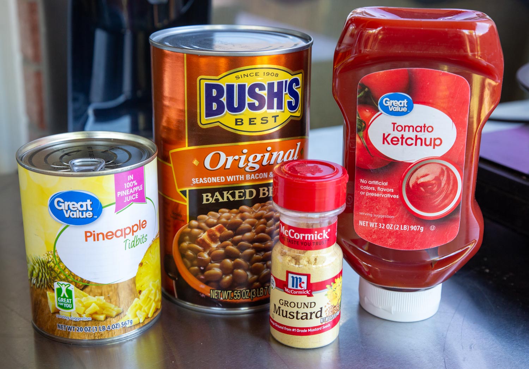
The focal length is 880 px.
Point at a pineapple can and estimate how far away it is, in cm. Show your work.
Pixel: (91, 234)
Endpoints: (84, 131), (97, 342)
Size in the image = sqrt((97 - 84)^2 + (342 - 131)^2) = 211 px
Real size: about 13.1 cm
Distance = focal length * real size / size in the image = 880 * 13.1 / 211 = 54.6 cm
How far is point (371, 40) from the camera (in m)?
0.54
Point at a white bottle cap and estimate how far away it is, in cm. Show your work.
Pixel: (399, 303)
Endpoints: (360, 299), (438, 306)
Size in the image = sqrt((438 - 360)^2 + (306 - 299)^2) = 78 px
Real size: about 5.3 cm
Distance = focal length * real size / size in the image = 880 * 5.3 / 78 = 59.8 cm
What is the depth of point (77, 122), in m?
0.78
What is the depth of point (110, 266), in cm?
54.5
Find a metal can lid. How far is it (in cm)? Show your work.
Pixel: (230, 41)
Endpoints: (149, 39), (311, 41)
Size in the image = sqrt((311 - 149)^2 + (41 - 39)^2) = 162 px
Real size: about 10.8 cm
Distance = focal length * real size / size in the image = 880 * 10.8 / 162 = 58.7 cm
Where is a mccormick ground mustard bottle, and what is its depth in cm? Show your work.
Pixel: (308, 253)
Endpoints: (303, 347), (311, 160)
Size in the image = sqrt((311 - 303)^2 + (347 - 160)^2) = 187 px
Real size: about 11.6 cm
Distance = focal length * real size / size in the image = 880 * 11.6 / 187 = 54.6 cm
